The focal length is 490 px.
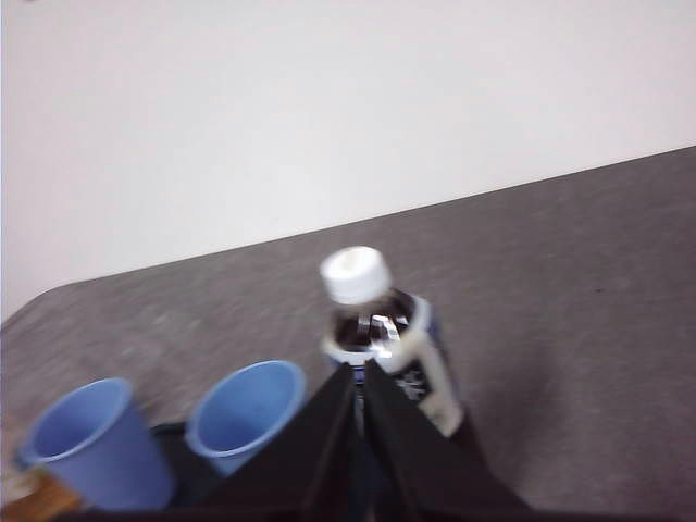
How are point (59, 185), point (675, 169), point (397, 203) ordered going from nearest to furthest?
point (675, 169) < point (397, 203) < point (59, 185)

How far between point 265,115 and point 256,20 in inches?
5.06

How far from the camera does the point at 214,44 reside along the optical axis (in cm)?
69.4

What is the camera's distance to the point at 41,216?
90.4cm

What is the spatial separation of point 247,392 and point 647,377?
1.003 ft

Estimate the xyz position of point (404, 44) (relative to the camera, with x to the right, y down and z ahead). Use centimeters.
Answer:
(6.3, -28.7, 65.4)

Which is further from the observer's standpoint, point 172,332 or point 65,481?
point 172,332

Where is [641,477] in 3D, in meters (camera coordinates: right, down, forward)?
(0.183, 0.141, 0.316)

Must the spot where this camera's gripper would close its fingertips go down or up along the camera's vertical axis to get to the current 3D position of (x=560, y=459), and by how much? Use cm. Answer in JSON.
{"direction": "down", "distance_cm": 11.0}

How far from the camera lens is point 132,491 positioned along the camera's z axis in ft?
1.278

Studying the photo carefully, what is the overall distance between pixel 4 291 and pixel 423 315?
1085mm

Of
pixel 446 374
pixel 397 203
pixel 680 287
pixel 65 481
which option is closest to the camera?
pixel 446 374

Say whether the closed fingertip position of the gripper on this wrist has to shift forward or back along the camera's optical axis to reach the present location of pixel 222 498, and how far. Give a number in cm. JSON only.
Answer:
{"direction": "back", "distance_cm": 5.4}

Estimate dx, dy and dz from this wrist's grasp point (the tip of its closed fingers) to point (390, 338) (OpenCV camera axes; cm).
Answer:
(1.6, 1.0, 12.1)

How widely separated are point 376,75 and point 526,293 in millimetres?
369

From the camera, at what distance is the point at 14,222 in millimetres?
921

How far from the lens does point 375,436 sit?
3.85 inches

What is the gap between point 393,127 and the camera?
2.345ft

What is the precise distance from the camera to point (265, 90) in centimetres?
71.7

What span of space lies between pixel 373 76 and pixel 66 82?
1.565ft

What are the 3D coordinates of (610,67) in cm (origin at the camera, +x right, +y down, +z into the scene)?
(32.4, -24.5, 62.9)

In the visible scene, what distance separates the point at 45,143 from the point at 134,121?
17.7cm

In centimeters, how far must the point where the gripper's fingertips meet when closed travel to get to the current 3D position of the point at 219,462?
22.7

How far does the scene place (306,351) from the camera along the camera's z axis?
0.543 meters

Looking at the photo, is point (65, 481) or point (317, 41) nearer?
point (65, 481)

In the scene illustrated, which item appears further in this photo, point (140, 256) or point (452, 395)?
point (140, 256)

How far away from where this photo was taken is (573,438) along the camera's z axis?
354mm
